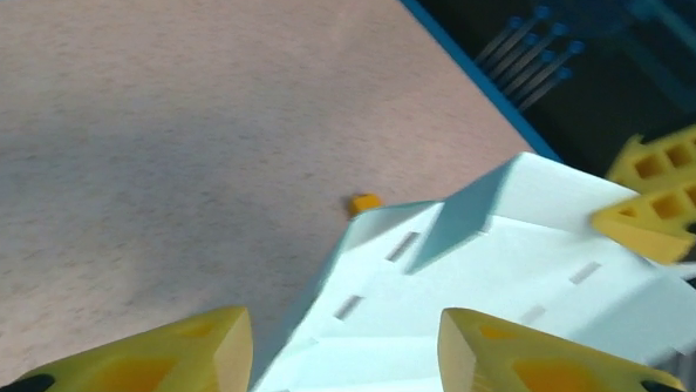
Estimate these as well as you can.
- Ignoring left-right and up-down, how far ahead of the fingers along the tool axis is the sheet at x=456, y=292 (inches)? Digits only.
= 4.2
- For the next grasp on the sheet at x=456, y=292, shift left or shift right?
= right
